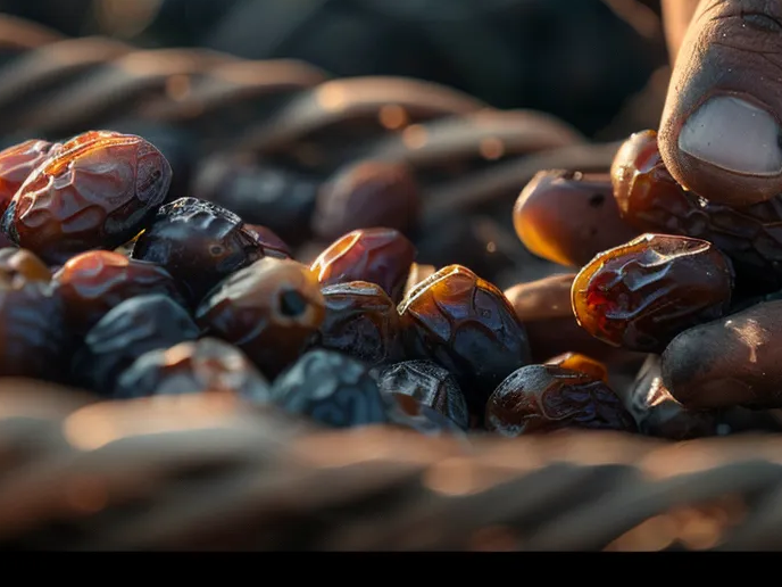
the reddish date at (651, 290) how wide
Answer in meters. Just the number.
0.019
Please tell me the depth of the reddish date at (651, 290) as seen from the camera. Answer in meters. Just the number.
0.312
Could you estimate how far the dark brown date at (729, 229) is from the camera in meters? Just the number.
0.326
